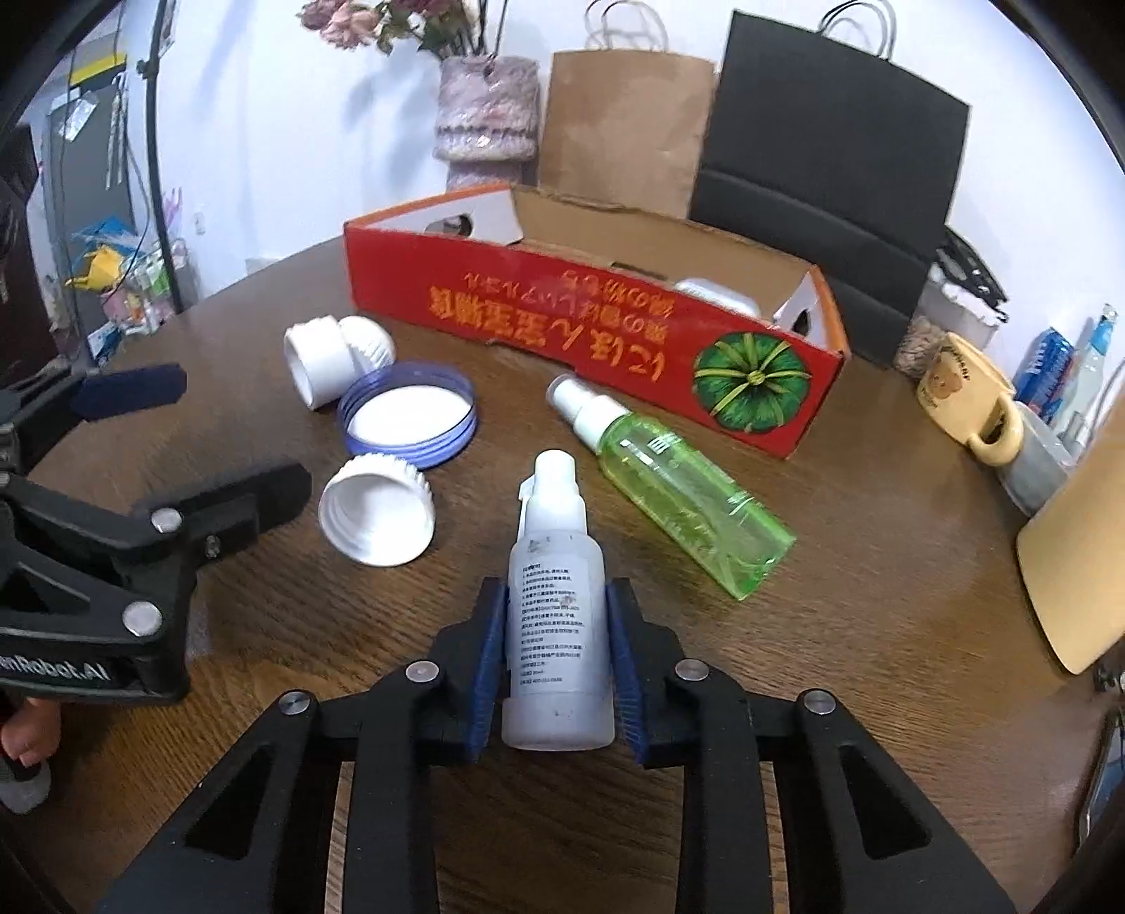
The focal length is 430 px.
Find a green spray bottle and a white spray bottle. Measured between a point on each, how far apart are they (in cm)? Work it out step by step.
Green spray bottle: pixel (676, 486), depth ≈ 15.7 cm
White spray bottle: pixel (560, 598), depth ≈ 10.7 cm
Offset across the image ≈ 5.2 cm
Depth offset = 15.7 - 10.7 = 5.0 cm
Total distance = √(offset across the image² + depth offset²) = √(5.2² + 5.0²) = 7.2 cm
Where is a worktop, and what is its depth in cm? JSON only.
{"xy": [879, 633], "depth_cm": 14.2}
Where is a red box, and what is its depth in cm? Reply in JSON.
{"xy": [591, 331], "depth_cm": 22.0}
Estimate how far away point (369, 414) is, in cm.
20.2
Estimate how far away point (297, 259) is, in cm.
39.5
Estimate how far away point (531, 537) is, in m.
0.121
